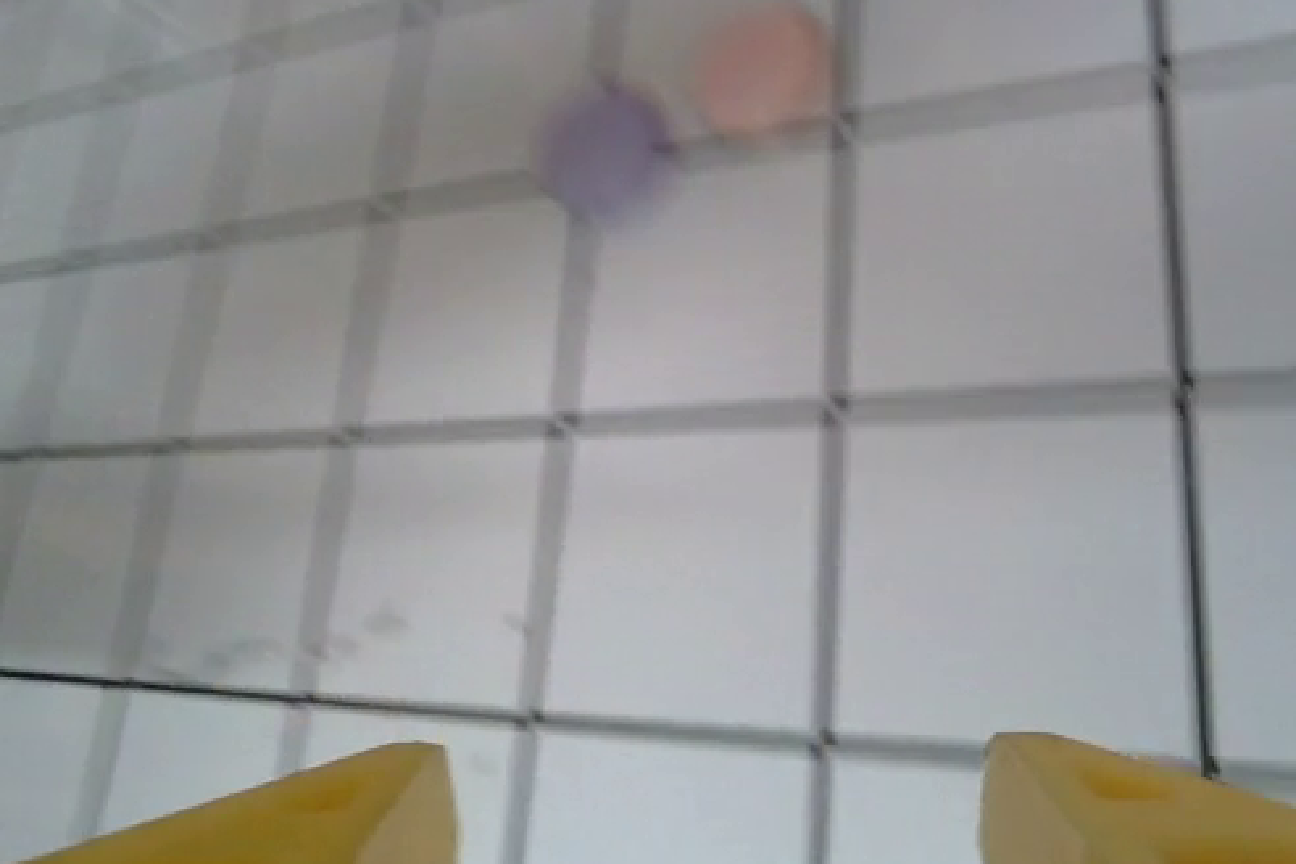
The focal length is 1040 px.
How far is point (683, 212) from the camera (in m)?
0.37
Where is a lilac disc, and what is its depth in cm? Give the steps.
Pixel: (604, 140)
Edge pixels: (604, 90), (604, 217)
Span in pixels = 217 - 90 = 127 px
Physical span ~ 4.7 cm
Depth = focal length * physical span / span in pixels = 1040 * 4.7 / 127 = 38.5 cm
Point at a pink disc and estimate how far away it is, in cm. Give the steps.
Pixel: (762, 75)
Edge pixels: (697, 95), (828, 46)
Span in pixels = sqrt((828 - 697)**2 + (95 - 46)**2) = 140 px
Physical span ~ 4.8 cm
Depth = focal length * physical span / span in pixels = 1040 * 4.8 / 140 = 35.7 cm
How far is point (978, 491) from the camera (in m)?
0.30
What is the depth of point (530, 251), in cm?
39.7
